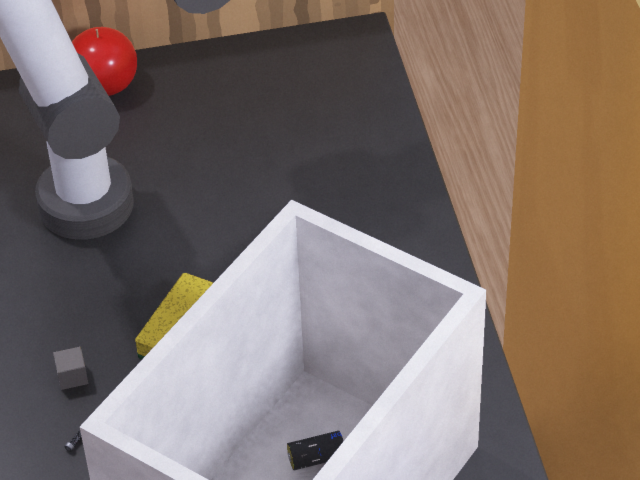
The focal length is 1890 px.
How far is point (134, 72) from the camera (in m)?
2.087
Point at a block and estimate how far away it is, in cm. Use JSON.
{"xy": [70, 368], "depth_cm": 180.5}
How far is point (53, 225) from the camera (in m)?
1.950
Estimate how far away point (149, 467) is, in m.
1.488
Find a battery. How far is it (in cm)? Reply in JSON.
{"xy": [313, 450], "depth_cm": 173.1}
